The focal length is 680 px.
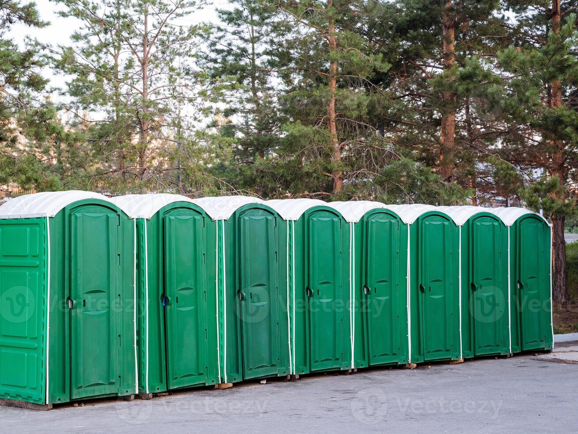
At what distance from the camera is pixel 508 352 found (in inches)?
406

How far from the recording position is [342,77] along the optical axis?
52.4 ft

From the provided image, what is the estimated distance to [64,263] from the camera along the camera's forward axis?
256 inches

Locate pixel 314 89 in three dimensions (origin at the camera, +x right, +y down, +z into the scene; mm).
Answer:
(592, -2948, 15663)

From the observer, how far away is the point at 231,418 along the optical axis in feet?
19.9

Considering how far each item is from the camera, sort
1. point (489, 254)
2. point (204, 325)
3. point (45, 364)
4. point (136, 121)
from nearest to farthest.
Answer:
point (45, 364) < point (204, 325) < point (489, 254) < point (136, 121)

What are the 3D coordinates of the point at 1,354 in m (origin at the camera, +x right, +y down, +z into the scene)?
(-2.85, 1.36, 6.69)

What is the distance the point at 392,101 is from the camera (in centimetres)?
1609

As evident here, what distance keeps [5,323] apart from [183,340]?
1809mm

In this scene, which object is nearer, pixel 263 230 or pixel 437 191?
pixel 263 230

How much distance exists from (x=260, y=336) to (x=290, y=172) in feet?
26.6

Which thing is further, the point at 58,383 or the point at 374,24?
the point at 374,24

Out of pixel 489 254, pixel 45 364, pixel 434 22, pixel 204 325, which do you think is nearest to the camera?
pixel 45 364

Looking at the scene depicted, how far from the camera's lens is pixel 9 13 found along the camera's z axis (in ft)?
33.9

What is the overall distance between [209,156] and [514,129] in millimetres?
7328

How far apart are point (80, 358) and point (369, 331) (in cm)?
389

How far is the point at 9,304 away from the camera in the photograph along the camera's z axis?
6660mm

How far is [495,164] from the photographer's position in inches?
568

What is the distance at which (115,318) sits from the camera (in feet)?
22.5

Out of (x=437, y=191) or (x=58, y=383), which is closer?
(x=58, y=383)

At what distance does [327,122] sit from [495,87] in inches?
170

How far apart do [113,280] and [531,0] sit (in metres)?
11.6

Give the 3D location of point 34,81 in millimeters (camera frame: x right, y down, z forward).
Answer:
(-3727, -1983, 9877)
